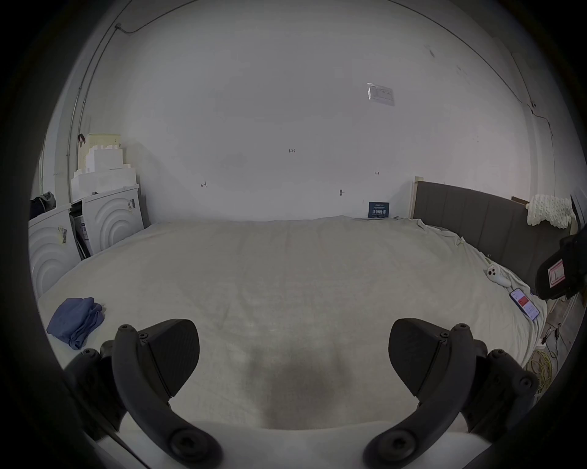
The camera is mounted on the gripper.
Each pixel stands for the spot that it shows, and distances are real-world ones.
What's the spatial distance between the spot at pixel (353, 216) and the spot at pixel (373, 104)?
=> Roughly 0.869 m.
How much further from the lens than the spot at pixel (285, 297) is the spot at pixel (373, 104)?
=> Roughly 0.522 m.
Which is closer to where the photo was taken from, the spot at pixel (320, 316) or the spot at pixel (239, 188)?
=> The spot at pixel (320, 316).
Can you tell how far the spot at pixel (351, 128) is from the camera?
=> Roughly 1.005 m.
Depth to the spot at pixel (353, 216), please.
=> Roughly 1.215 m.
Need depth of the spot at pixel (313, 161) from the camera.
=> Roughly 1.087 m.
